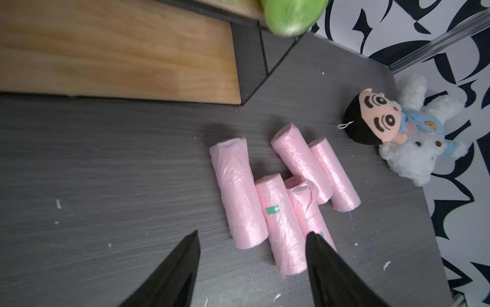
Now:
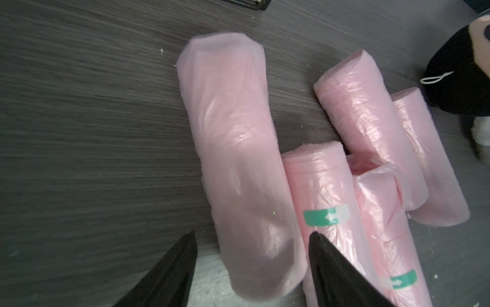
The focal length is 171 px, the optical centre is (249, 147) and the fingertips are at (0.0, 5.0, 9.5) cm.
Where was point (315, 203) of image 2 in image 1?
[269, 204]
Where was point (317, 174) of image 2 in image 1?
[269, 191]
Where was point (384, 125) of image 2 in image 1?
[304, 162]
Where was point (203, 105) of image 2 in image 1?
[222, 169]
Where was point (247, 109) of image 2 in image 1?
[239, 169]
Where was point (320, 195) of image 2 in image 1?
[271, 200]
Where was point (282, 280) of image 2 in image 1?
[255, 238]
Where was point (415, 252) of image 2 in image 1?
[324, 223]
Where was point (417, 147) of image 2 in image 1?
[327, 169]
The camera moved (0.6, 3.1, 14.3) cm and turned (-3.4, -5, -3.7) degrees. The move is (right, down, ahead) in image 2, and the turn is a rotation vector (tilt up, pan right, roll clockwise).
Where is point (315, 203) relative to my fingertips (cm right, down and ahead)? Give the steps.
Same point in image 1: (269, 204)
Lens distortion: small, but non-square pixels can throw off triangulation
Depth ≈ 10.8 cm
Right of the camera ≈ 4.1 cm
Down from the camera ≈ 3.3 cm
From the fingertips = (right, down, depth) - fingertips = (4.1, 3.3, 10.8) - (0.0, 5.0, 9.5) = (4.1, -1.7, 1.3) cm
Would the fingertips close on that exact spot? no
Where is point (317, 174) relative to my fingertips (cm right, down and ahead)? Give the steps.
Same point in image 1: (269, 191)
Lens distortion: small
Without the rotation = (269, 191) rotated by (3.4, 5, 3.7) degrees = (281, 183)
Shift in x = 281 - 317 = -36 px
Pixels from centre = 281 - 249 = 32 px
Depth = (focal length * move right - pixels from centre * move ahead) / shift = (171 * 0.6 - 32 * 14.3) / (-36) = (102.6 - 457.6) / (-36) = -355 / (-36) = 9.9 cm
Right of the camera = (x - centre x) * depth / focal length = (317 - 249) * 9.9 / 171 = 3.9 cm
Down from the camera = (y - centre y) * depth / focal length = (174 - 147) * 9.9 / 171 = 1.6 cm
From the fingertips = (right, down, depth) - fingertips = (3.9, 1.6, 9.9) - (0.0, 5.0, 9.5) = (3.9, -3.4, 0.4) cm
Would the fingertips close on that exact spot? no
